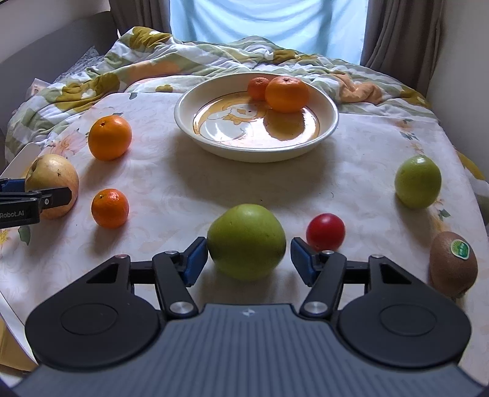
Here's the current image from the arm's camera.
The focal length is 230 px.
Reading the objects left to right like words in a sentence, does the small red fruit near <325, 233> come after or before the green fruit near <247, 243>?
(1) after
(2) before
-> 1
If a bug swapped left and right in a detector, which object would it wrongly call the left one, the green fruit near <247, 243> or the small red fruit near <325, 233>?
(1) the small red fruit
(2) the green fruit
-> 1
